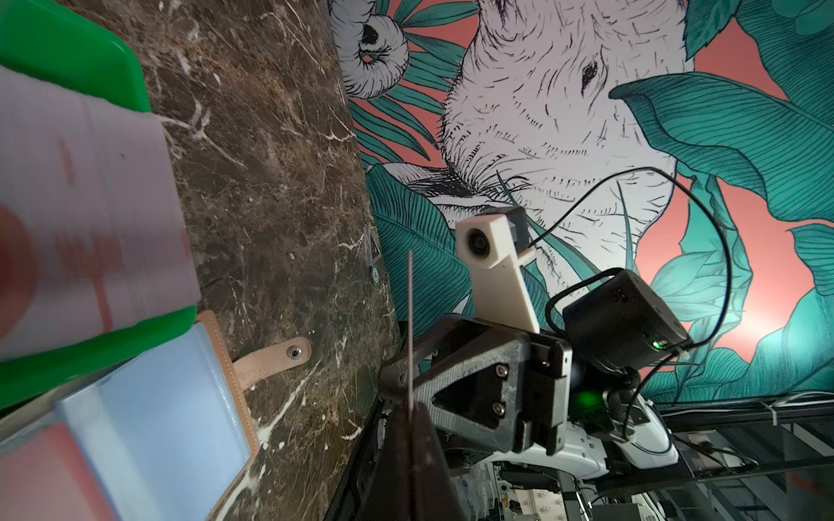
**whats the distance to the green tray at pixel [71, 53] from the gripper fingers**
195 millimetres

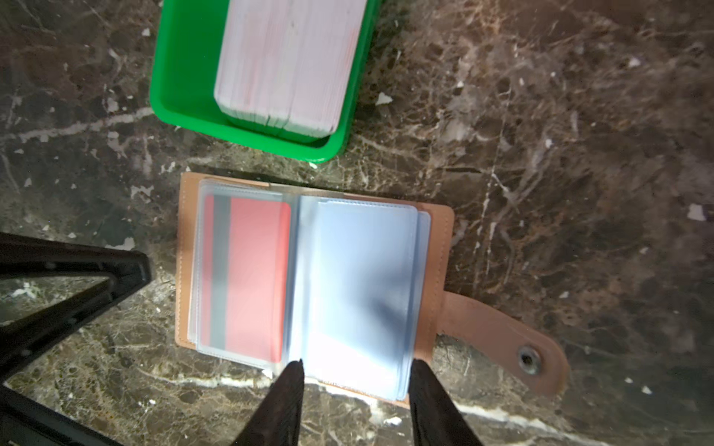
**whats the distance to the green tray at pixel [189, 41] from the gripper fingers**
152 millimetres

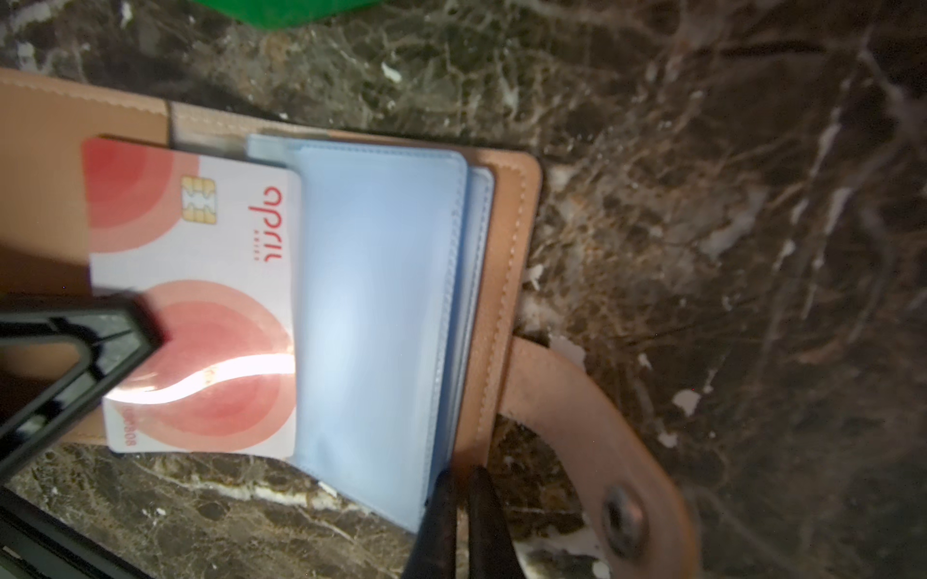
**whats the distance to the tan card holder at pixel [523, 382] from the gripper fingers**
36 millimetres

